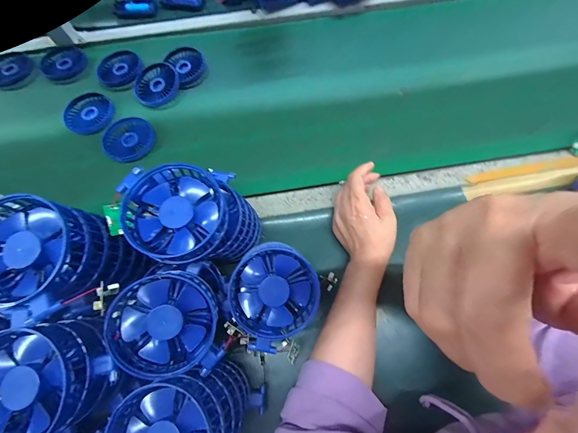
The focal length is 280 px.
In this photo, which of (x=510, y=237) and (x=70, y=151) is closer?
(x=510, y=237)

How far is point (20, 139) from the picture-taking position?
51.5 centimetres

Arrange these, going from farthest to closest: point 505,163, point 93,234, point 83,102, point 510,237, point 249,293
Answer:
point 83,102 → point 505,163 → point 249,293 → point 93,234 → point 510,237

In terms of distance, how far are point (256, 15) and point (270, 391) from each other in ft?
2.229

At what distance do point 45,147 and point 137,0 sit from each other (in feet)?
1.180

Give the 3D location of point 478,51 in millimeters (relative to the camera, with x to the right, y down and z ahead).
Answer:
(382, -333, 572)

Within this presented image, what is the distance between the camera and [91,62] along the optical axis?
0.561m

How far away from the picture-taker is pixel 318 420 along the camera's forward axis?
0.278m

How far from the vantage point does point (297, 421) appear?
28.2 cm

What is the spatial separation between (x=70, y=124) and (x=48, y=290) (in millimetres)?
401

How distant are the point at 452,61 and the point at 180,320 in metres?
0.661

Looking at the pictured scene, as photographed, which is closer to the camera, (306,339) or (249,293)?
(249,293)

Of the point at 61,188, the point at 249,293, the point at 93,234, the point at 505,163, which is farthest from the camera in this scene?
the point at 61,188

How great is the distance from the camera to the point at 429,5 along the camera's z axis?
1.926 feet

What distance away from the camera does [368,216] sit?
363 millimetres

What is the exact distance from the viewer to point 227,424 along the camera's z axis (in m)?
0.247

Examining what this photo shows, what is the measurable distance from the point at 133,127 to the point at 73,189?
21.7cm

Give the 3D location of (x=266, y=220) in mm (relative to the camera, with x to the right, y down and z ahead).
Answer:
(-34, 5, 429)

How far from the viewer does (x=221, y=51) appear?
0.558 m

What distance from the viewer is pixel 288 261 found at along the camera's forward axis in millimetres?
313

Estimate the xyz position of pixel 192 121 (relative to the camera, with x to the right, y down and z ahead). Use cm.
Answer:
(-18.2, -17.9, 53.4)

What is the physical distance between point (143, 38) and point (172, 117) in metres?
0.193
